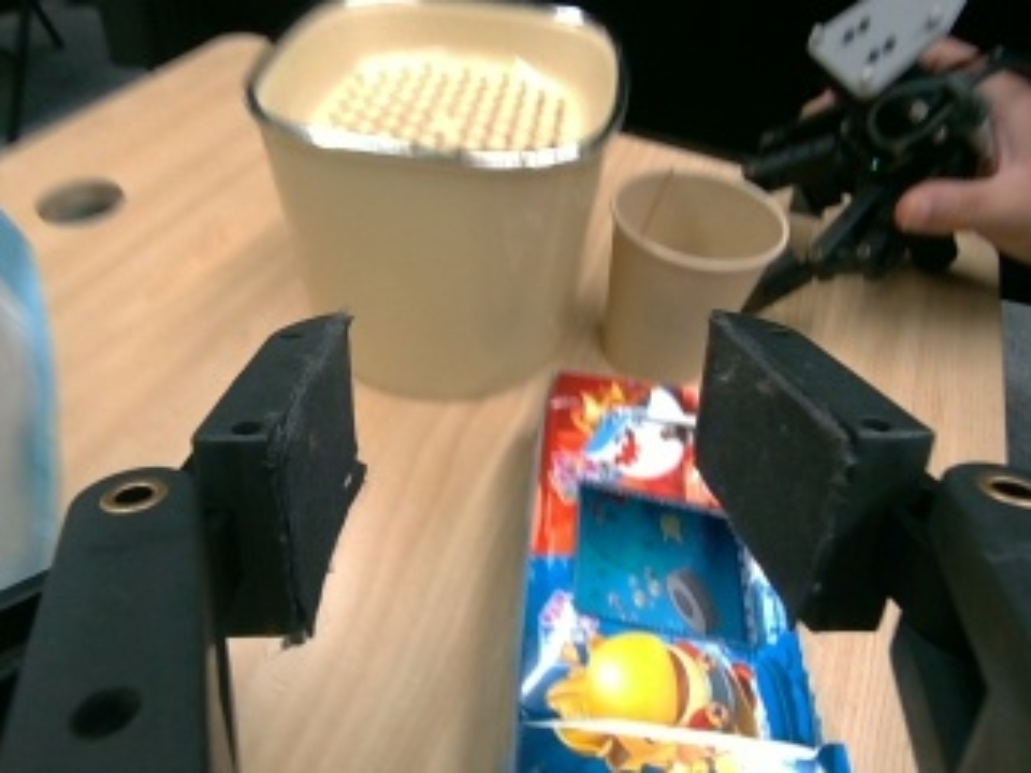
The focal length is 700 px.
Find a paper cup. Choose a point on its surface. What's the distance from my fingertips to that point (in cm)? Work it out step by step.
Where the fingertips would meet: pixel (542, 399), depth ≈ 11.2 cm
Paper cup: pixel (691, 268), depth ≈ 28.1 cm
Ahead = object depth − fingertip depth = 28.1 − 11.2 = 16.9 cm
Right of the fingertips ≈ 7.5 cm
Down from the fingertips ≈ -5.0 cm
Total distance = √(ahead² + right² + down²) = √(16.9² + 7.5² + (-5.0)²) = 19.2 cm
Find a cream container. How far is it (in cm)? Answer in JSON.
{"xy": [443, 194], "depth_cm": 24.4}
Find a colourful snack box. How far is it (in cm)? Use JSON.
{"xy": [652, 594], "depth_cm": 26.9}
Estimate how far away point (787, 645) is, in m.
0.222
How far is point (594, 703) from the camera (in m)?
0.200
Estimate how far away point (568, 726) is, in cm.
19.3
